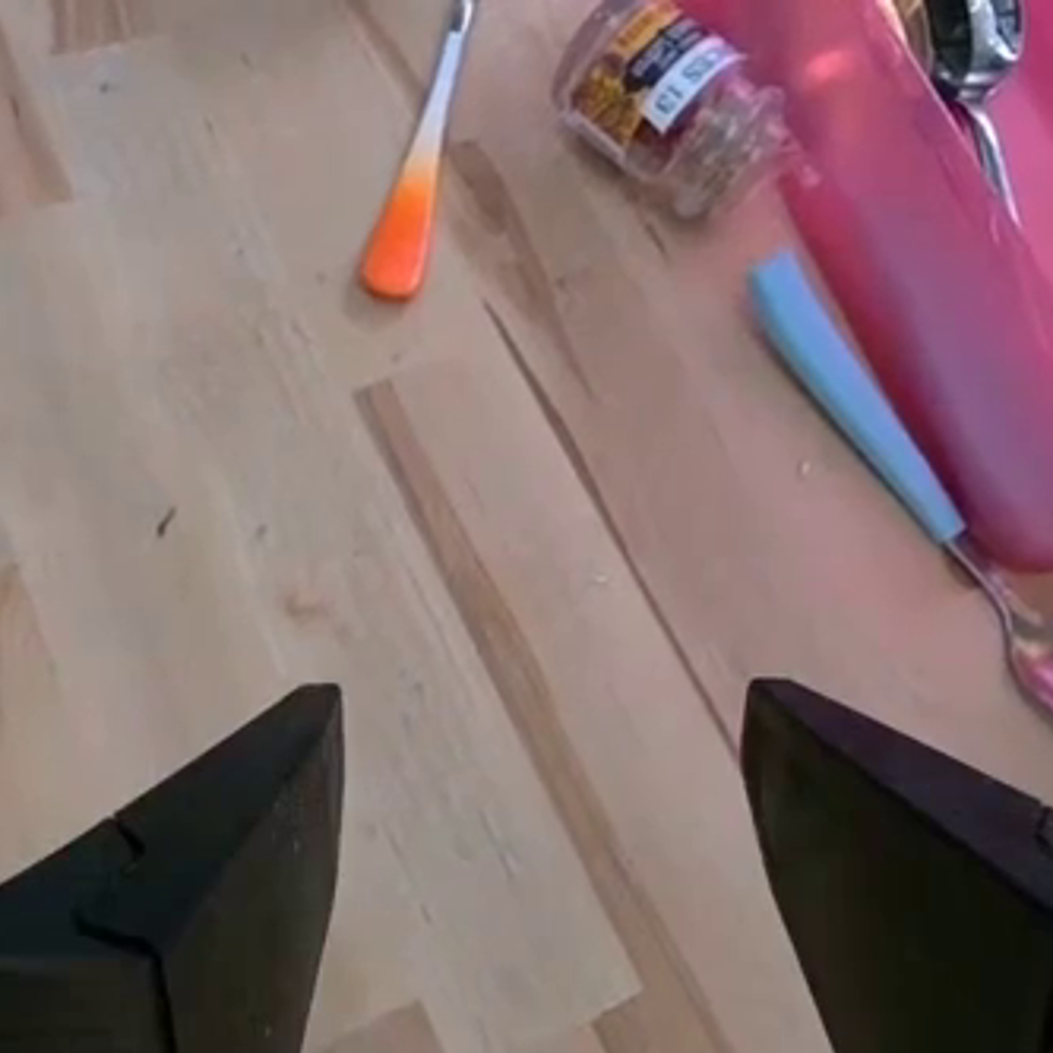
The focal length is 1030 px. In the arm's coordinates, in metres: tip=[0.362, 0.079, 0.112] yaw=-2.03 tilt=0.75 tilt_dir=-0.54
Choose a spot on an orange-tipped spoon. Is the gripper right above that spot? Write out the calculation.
Orange-tipped spoon: pixel (400, 241)
Going straight down, the gripper lands at: (477, 861)
Gap right in the image ~ -0.021 m
Gap up in the image ~ 0.157 m
Image right, in the arm's axes = (cos(yaw), sin(yaw)) = (cos(-2.03), sin(-2.03)) = (-0.443, -0.896)
Image up, in the arm's axes = (-sin(yaw), cos(yaw)) = (0.896, -0.443)
Move = gap right * image right + gap up * image up = -0.021 * (-0.443, -0.896) + 0.157 * (0.896, -0.443) = (0.150, -0.051) m
Target = tip + move = (0.362, 0.079) + (0.150, -0.051) = (0.512, 0.028) m
Length of the move = sqrt(0.150**2 + (-0.051)**2) = 0.158 m
Lined up (within 0.02 m)? 0.158 >= 0.02, so no
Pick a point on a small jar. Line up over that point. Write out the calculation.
Small jar: pixel (659, 99)
Going straight down, the gripper lands at: (477, 861)
Gap right in the image ~ 0.045 m
Gap up in the image ~ 0.185 m
Image right, in the arm's axes = (cos(yaw), sin(yaw)) = (cos(-2.03), sin(-2.03)) = (-0.443, -0.896)
Image up, in the arm's axes = (-sin(yaw), cos(yaw)) = (0.896, -0.443)
Move = gap right * image right + gap up * image up = 0.045 * (-0.443, -0.896) + 0.185 * (0.896, -0.443) = (0.146, -0.122) m
Target = tip + move = (0.362, 0.079) + (0.146, -0.122) = (0.508, -0.043) m
Length of the move = sqrt(0.146**2 + (-0.122)**2) = 0.190 m
Already lined up (within 0.02 m)? 0.190 >= 0.02, so no
